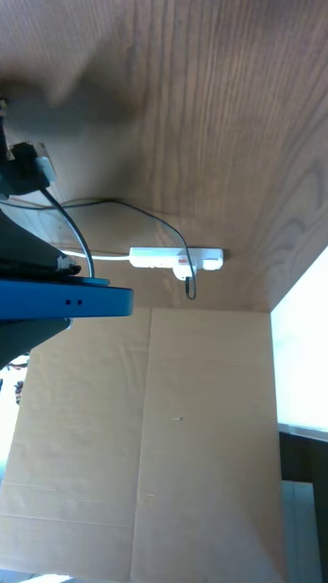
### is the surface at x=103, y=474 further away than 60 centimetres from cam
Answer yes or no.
Yes.

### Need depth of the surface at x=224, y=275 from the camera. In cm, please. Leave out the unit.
80.2

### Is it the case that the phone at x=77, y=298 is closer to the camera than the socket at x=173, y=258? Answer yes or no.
Yes.

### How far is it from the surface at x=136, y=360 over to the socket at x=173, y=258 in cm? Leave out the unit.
45.7

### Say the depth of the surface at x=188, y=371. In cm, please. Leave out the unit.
98.6

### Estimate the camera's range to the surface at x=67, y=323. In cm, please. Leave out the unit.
8.9

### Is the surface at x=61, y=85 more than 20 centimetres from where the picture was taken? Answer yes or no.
Yes.

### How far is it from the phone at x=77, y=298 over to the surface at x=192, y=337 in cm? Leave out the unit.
96.8

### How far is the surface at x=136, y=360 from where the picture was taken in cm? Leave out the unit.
100.9

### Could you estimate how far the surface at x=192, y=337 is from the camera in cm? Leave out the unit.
103.1

